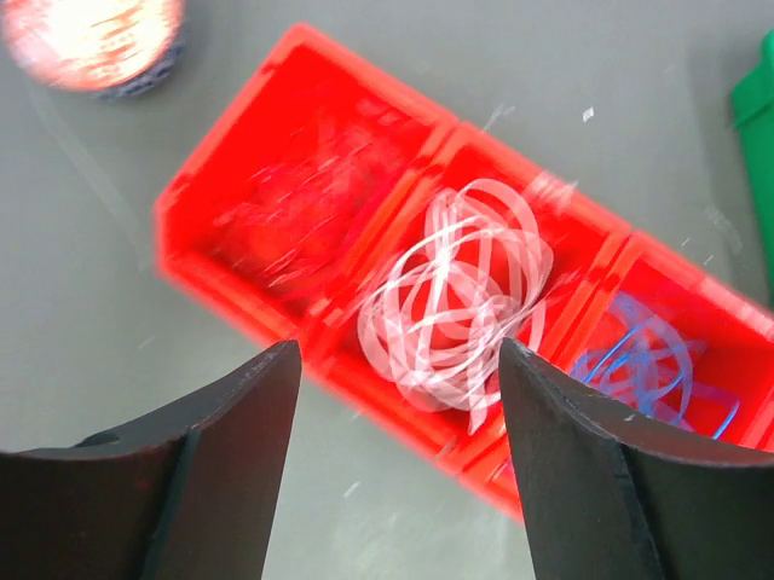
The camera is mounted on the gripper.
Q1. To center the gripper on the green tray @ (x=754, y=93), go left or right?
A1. right

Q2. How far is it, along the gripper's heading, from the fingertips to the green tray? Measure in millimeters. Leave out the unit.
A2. 251

